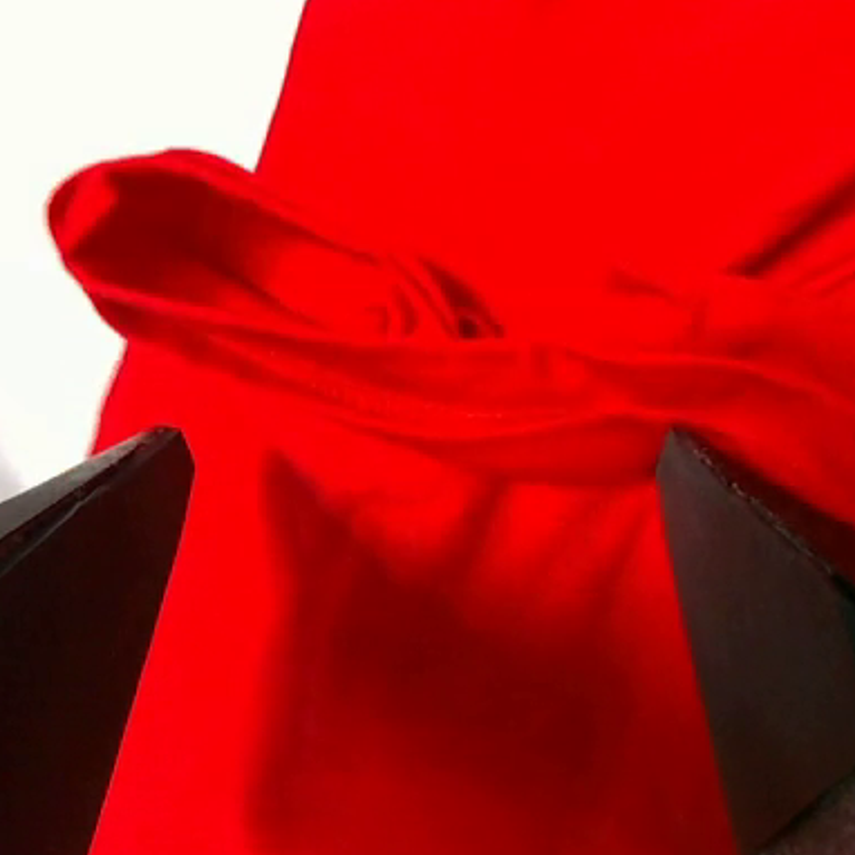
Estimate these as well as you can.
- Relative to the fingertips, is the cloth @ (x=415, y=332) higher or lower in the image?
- higher
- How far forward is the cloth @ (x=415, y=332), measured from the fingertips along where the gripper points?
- 23mm
